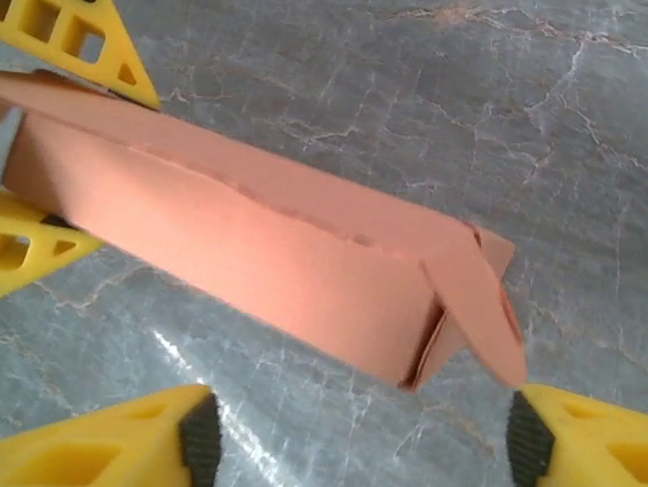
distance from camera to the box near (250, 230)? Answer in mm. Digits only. 137
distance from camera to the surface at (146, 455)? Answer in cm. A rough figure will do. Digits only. 7
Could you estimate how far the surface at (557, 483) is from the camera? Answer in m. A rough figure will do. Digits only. 0.07
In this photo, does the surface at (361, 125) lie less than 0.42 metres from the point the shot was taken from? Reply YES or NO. YES
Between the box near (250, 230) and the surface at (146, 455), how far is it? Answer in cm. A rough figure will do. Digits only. 7
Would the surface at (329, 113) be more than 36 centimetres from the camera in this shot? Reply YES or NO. NO
